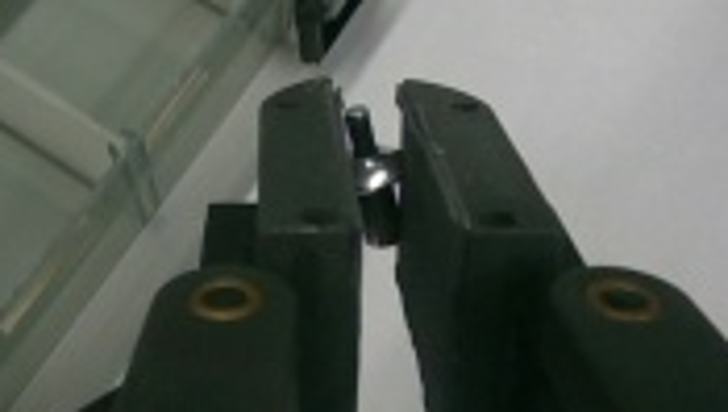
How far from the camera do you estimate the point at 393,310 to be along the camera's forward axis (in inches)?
7.21

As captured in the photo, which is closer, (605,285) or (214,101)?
(605,285)

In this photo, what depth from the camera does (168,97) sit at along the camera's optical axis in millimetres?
146

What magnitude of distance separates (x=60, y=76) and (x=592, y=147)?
4.55 inches

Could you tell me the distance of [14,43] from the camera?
7.50 inches

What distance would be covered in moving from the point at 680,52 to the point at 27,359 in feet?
0.50

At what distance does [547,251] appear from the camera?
76 millimetres

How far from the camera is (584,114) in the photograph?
0.20m

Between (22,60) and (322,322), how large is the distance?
5.50 inches

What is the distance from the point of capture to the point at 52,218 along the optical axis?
0.18 m

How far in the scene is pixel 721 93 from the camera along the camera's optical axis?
8.04 inches

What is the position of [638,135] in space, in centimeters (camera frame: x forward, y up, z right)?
(19.9, 1.6, 5.9)

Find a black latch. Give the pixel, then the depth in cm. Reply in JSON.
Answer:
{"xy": [330, 14], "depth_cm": 17.9}

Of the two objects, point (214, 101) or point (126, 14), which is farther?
point (126, 14)

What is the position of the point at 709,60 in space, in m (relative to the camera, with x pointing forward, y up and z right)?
(0.207, 0.033, 0.077)

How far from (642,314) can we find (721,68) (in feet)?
0.51

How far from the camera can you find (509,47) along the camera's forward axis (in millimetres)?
203

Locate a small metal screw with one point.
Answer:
(368, 172)

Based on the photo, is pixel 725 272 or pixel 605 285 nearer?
pixel 605 285
